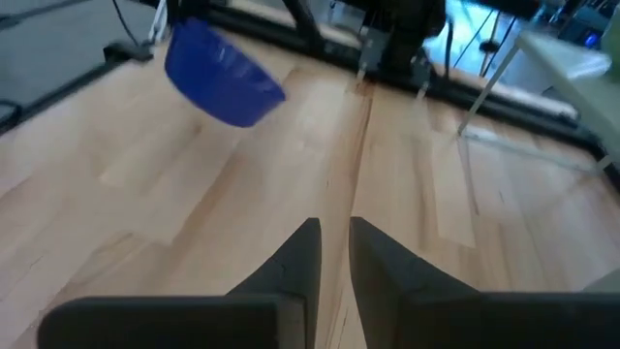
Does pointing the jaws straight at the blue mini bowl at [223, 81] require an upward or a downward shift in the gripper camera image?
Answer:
Up.
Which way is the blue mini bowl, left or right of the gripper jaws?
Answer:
Left.
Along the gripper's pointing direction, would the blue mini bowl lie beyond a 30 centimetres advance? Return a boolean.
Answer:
False
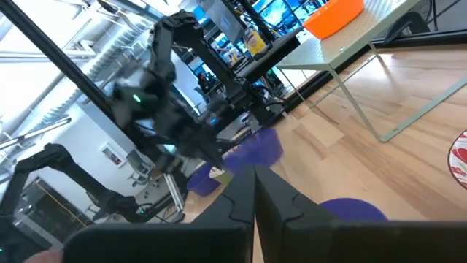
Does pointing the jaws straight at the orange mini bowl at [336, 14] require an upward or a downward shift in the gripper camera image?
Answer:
Up.
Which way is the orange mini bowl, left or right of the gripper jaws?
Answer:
Right.
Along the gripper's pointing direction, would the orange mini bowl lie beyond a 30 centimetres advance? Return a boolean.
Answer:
True
